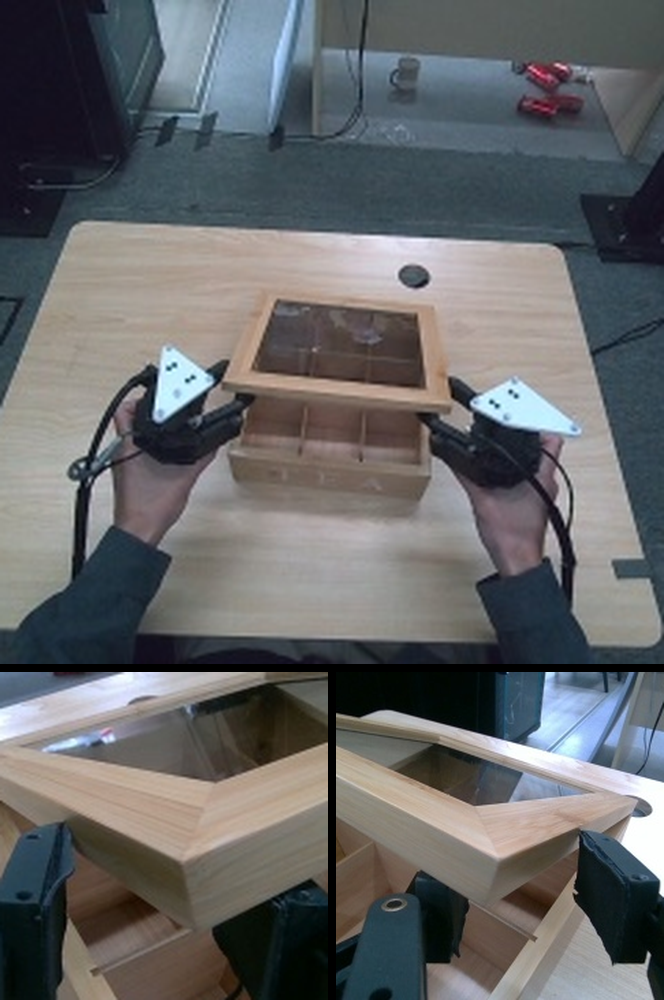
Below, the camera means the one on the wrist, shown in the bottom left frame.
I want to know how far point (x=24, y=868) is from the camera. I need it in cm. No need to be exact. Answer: 8 cm.
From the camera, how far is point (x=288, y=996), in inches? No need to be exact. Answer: 3 in.
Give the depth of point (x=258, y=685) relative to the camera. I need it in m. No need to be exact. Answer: 0.34 m.
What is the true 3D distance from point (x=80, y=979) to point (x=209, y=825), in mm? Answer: 105 mm.
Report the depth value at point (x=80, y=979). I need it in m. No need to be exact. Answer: 0.17 m.
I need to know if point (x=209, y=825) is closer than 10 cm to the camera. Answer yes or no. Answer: Yes.
